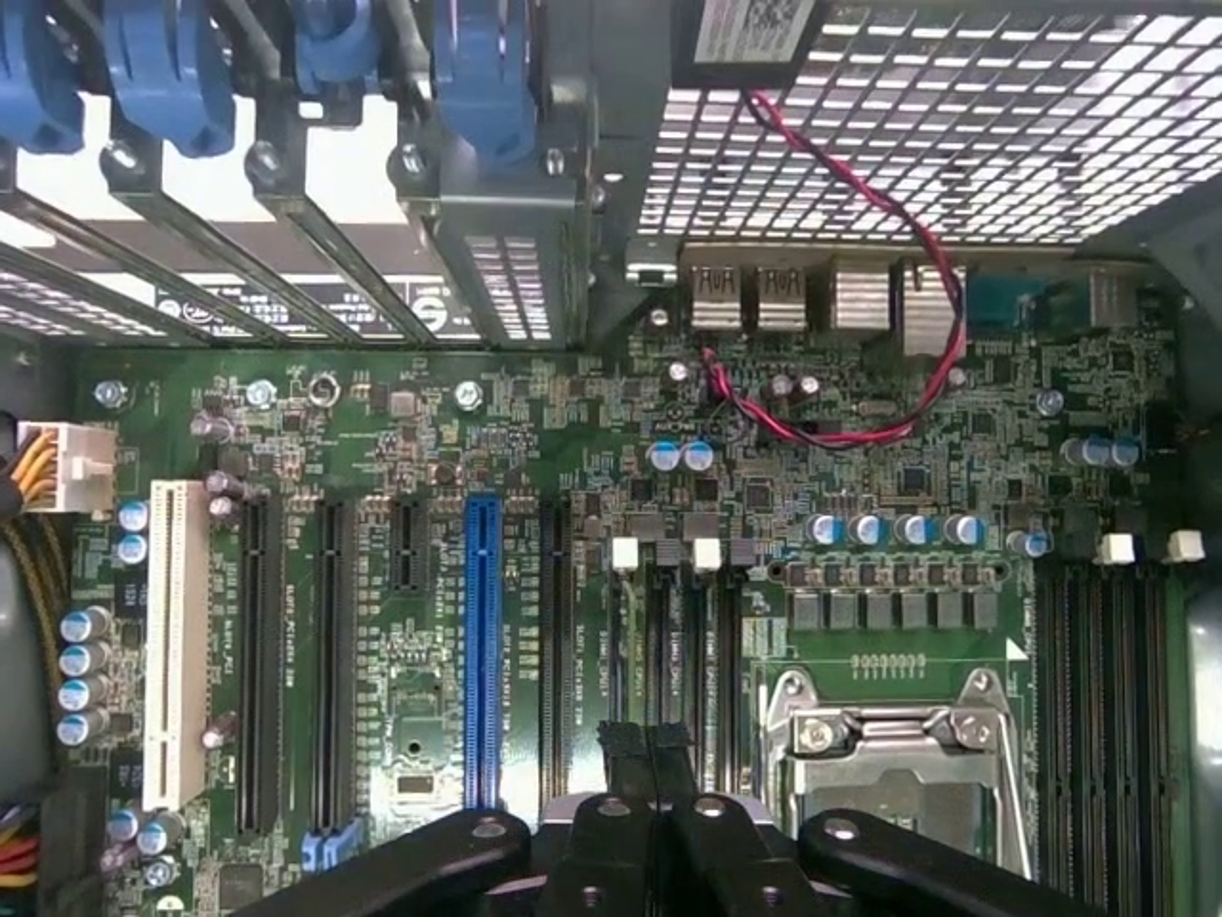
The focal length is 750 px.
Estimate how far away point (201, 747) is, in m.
0.20
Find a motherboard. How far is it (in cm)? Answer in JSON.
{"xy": [455, 562], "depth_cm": 21.2}
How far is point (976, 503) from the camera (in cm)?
22.0
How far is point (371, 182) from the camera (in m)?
0.11
